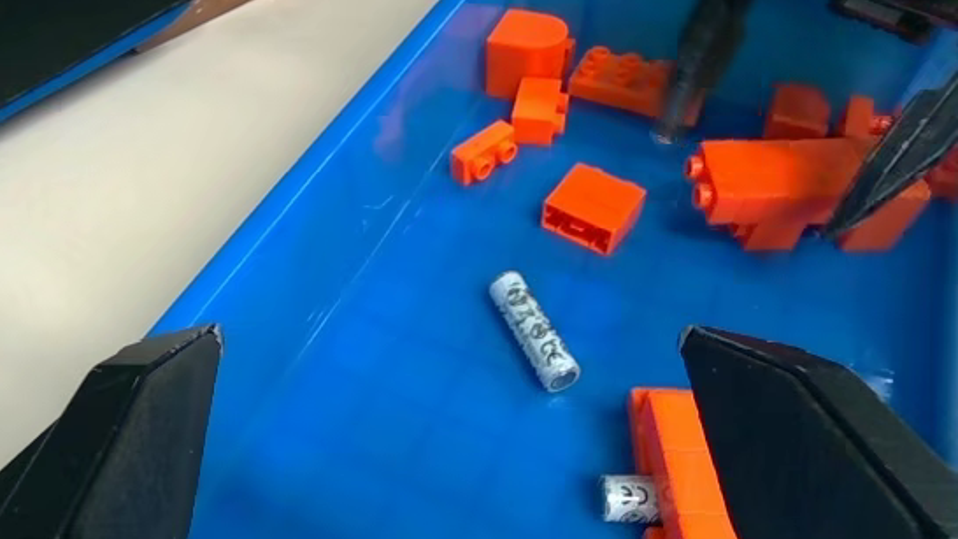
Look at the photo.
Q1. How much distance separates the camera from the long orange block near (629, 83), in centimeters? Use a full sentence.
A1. From where the picture was taken, the long orange block near (629, 83) is about 30.6 cm away.

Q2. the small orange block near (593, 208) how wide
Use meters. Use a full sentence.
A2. Width-wise, the small orange block near (593, 208) comes in at 0.031 m.

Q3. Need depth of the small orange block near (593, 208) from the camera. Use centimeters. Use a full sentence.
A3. The z-distance from the camera to the small orange block near (593, 208) is 25.7 cm.

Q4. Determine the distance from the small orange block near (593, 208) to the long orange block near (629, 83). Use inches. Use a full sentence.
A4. Between the small orange block near (593, 208) and the long orange block near (629, 83), the distance is 3.4 in.

